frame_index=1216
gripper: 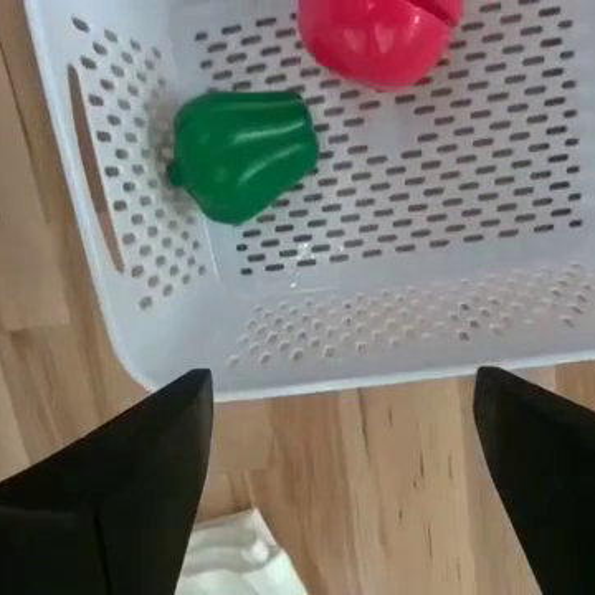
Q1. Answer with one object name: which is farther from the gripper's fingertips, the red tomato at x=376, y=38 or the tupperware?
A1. The red tomato

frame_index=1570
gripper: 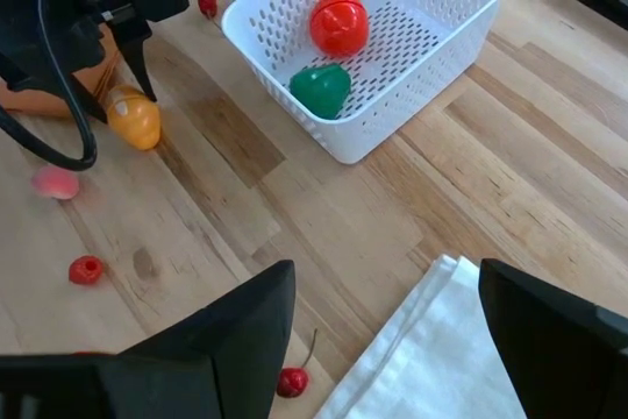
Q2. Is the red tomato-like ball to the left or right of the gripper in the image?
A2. Left

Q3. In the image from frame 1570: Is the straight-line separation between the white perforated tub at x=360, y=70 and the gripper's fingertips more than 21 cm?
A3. Yes

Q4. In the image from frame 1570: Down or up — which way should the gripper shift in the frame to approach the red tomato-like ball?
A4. Up

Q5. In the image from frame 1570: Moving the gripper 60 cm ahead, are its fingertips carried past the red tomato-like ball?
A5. Yes

